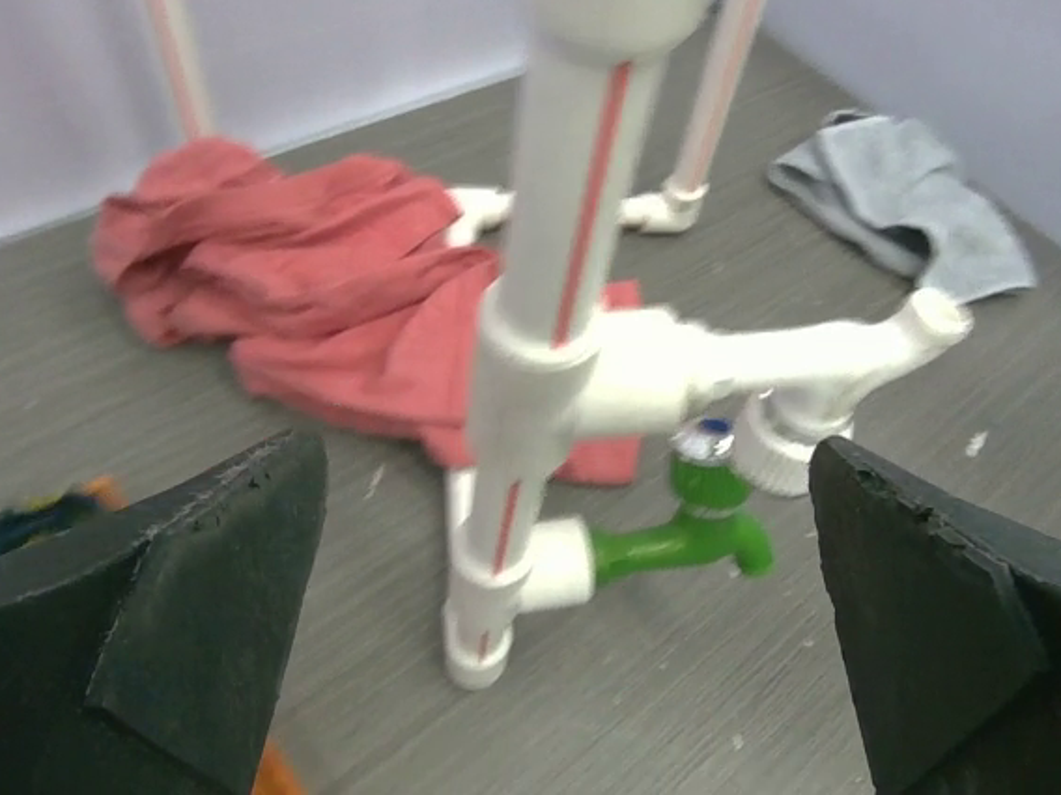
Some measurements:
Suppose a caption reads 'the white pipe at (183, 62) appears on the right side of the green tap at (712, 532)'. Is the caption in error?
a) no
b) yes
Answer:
b) yes
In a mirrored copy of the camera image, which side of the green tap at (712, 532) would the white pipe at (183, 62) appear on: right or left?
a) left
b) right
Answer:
b) right
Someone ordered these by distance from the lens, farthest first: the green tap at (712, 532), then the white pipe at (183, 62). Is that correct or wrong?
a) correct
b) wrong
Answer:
b) wrong
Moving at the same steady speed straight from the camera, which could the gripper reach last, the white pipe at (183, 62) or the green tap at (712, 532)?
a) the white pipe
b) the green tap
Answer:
a) the white pipe
